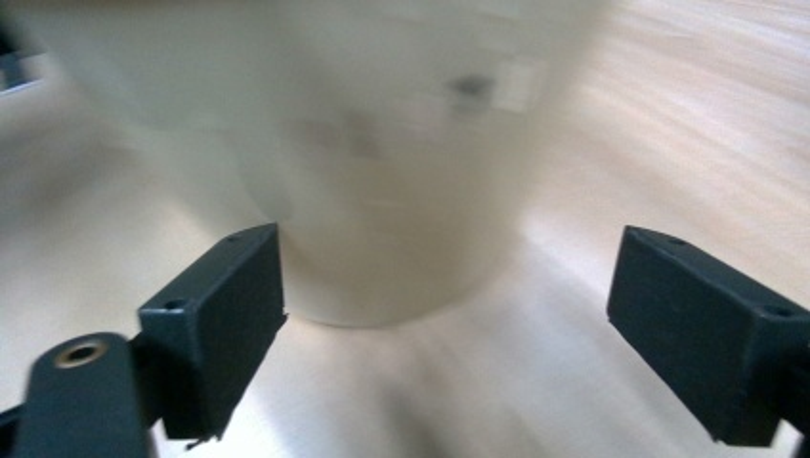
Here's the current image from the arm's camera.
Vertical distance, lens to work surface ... 14.9 cm.
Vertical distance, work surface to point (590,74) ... 0.0 cm.
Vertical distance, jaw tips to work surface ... 5.4 cm.
